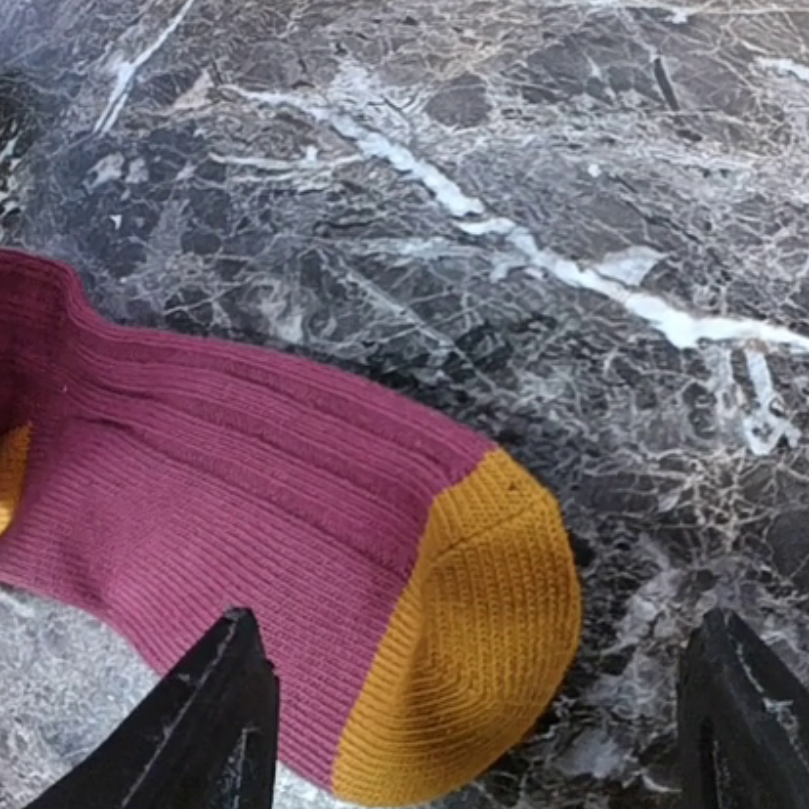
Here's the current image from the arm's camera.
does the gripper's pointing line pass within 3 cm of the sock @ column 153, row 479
No

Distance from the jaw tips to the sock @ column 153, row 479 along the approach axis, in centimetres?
Still 5.4 cm.

